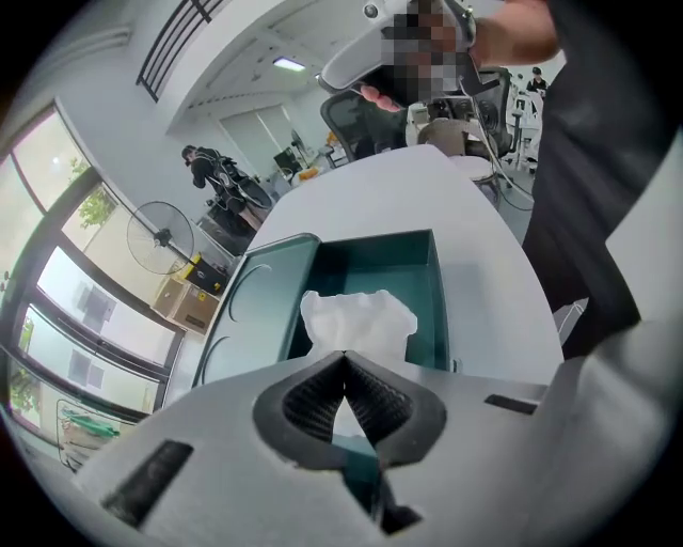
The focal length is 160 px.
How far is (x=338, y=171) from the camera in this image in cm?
52.0

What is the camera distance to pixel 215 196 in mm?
1708

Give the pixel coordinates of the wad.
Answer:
[356, 319]

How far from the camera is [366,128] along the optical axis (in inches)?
28.21

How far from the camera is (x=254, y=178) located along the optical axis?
313.0 cm

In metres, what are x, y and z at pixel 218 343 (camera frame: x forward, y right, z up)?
(0.160, -0.153, -0.088)

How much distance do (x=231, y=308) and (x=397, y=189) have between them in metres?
0.367

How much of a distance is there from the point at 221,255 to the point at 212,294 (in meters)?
0.669

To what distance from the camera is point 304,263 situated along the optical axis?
169mm

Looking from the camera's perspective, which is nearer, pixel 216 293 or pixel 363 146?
pixel 363 146

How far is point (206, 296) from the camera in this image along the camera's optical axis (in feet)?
5.480

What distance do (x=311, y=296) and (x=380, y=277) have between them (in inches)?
3.63

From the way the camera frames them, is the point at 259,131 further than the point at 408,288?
Yes

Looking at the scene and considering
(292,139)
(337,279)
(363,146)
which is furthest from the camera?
(292,139)

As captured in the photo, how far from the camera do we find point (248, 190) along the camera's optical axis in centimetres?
157.6

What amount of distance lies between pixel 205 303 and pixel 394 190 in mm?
2328

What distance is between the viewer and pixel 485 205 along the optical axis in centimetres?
19.5

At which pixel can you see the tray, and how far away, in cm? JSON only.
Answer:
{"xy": [397, 271], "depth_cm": 19.1}

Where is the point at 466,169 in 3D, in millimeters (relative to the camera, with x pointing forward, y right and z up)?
(770, 793, 655)
